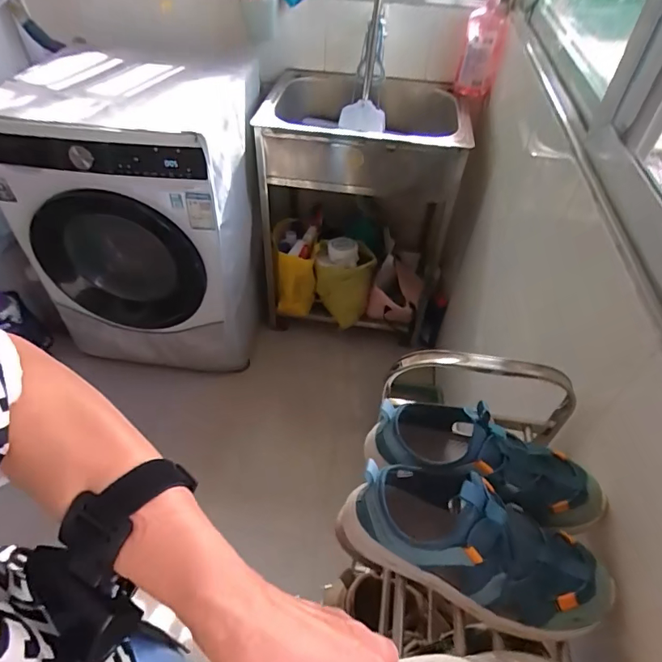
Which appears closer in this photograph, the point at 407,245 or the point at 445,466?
the point at 445,466

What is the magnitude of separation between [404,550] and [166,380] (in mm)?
1325

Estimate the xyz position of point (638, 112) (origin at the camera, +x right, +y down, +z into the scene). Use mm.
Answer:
(376, -267, 557)

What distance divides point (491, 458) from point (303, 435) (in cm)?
115.2

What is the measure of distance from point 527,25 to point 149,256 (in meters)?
1.151

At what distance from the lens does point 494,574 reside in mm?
416

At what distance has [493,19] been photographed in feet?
3.823

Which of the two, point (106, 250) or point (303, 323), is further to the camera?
point (303, 323)

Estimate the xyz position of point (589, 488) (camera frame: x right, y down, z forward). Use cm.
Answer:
(26.7, 16.3, 47.1)

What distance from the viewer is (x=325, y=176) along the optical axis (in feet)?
4.602

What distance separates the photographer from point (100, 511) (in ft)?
0.793

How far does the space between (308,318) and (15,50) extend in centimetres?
119.1

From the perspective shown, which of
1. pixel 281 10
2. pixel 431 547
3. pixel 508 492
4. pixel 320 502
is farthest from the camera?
pixel 320 502

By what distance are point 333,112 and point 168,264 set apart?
73.5 centimetres

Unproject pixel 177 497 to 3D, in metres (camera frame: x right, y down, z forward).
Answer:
(-0.086, 0.094, 0.256)

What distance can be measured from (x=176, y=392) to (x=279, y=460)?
0.433 metres

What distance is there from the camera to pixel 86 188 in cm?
111.0

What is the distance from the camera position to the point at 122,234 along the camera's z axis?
1231mm

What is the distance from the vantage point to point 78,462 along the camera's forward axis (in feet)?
0.811

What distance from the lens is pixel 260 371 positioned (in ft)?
5.362

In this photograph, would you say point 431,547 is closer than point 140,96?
Yes

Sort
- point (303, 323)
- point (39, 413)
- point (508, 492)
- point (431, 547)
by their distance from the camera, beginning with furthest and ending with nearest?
point (303, 323)
point (508, 492)
point (431, 547)
point (39, 413)

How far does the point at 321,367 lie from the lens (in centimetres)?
165.8
